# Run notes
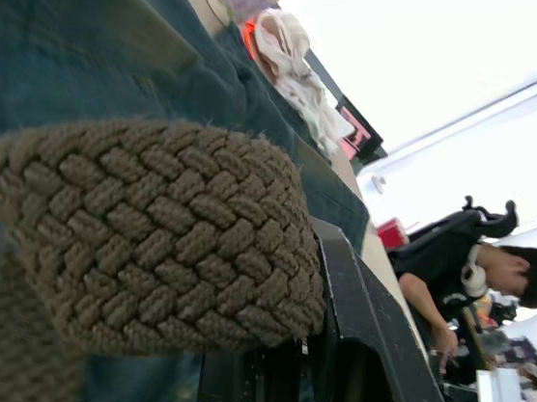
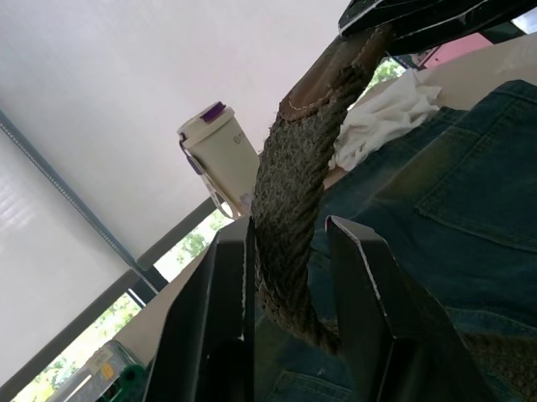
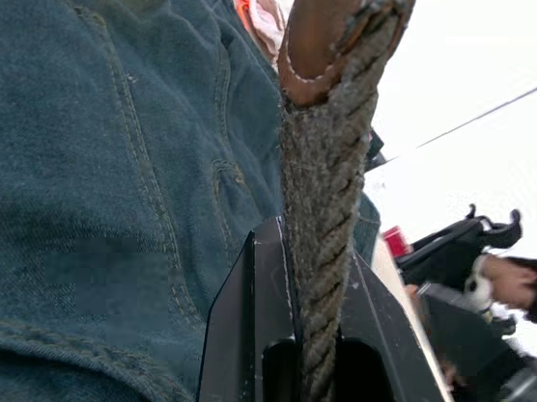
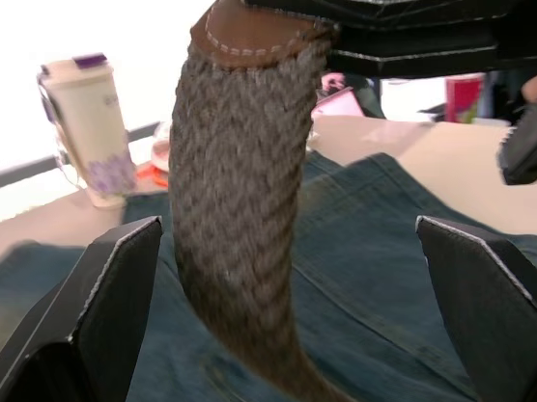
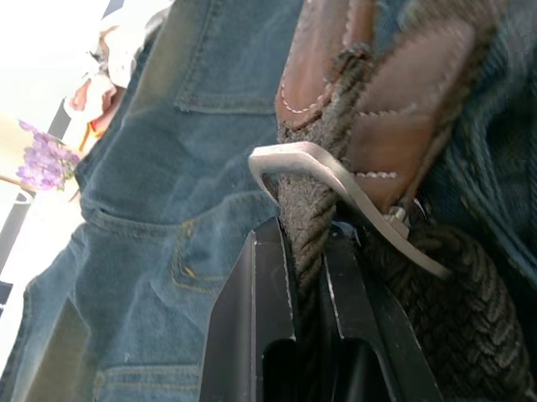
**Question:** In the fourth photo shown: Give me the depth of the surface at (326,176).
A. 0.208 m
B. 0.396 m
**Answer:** B.

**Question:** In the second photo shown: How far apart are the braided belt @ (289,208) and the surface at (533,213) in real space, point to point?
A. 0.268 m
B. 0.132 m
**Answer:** A.

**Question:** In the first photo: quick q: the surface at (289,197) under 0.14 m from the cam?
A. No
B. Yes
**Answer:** B.

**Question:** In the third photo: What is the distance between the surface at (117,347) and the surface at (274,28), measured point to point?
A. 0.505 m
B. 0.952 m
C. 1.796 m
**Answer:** A.

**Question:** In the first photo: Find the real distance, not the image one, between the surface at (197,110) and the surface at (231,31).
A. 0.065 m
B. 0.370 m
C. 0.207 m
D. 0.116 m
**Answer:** C.

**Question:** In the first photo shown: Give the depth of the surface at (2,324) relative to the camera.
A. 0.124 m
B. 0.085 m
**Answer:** B.

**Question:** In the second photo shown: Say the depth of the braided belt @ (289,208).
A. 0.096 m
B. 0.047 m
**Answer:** A.

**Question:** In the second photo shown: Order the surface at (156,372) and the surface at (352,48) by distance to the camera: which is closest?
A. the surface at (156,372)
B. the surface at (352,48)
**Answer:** A.

